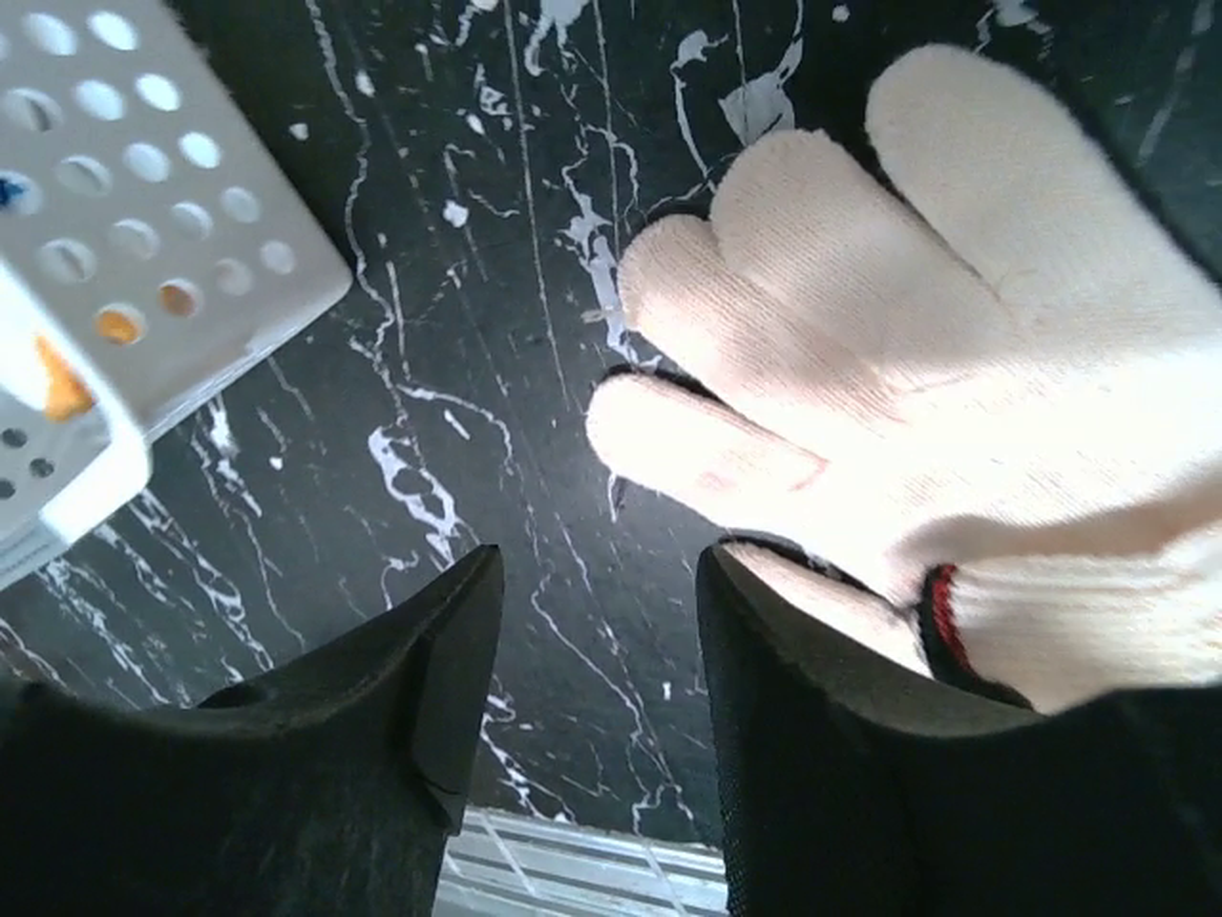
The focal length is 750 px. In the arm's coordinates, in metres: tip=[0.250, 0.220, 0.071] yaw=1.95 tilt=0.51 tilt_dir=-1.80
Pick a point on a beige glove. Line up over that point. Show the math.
Beige glove: at (974, 381)
Going straight down, the gripper lands at: (690, 440)
Error right in the image ≈ 0.061 m
Error up in the image ≈ 0.028 m
Image right, in the arm's axes = (cos(yaw), sin(yaw)) = (cos(1.95), sin(1.95)) = (-0.370, 0.929)
Image up, in the arm's axes = (-sin(yaw), cos(yaw)) = (-0.929, -0.370)
Move = error right * image right + error up * image up = 0.061 * (-0.370, 0.929) + 0.028 * (-0.929, -0.370) = (-0.049, 0.046) m
Target = tip + move = (0.250, 0.220) + (-0.049, 0.046) = (0.201, 0.266) m
Distance to move = sqrt((-0.049)^2 + 0.046^2) = 0.067 m
Lined up before the move (within 0.02 m)? 0.067 >= 0.02, so no
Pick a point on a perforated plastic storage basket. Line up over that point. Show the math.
Perforated plastic storage basket: at (149, 214)
Going straight down, the gripper lands at: (690, 440)
Error right in the image ≈ -0.114 m
Error up in the image ≈ 0.054 m
Image right, in the arm's axes = (cos(yaw), sin(yaw)) = (cos(1.95), sin(1.95)) = (-0.370, 0.929)
Image up, in the arm's axes = (-sin(yaw), cos(yaw)) = (-0.929, -0.370)
Move = error right * image right + error up * image up = -0.114 * (-0.370, 0.929) + 0.054 * (-0.929, -0.370) = (-0.008, -0.126) m
Target = tip + move = (0.250, 0.220) + (-0.008, -0.126) = (0.242, 0.094) m
Distance to move = sqrt((-0.008)^2 + (-0.126)^2) = 0.126 m
Lined up before the move (within 0.02 m)? 0.126 >= 0.02, so no
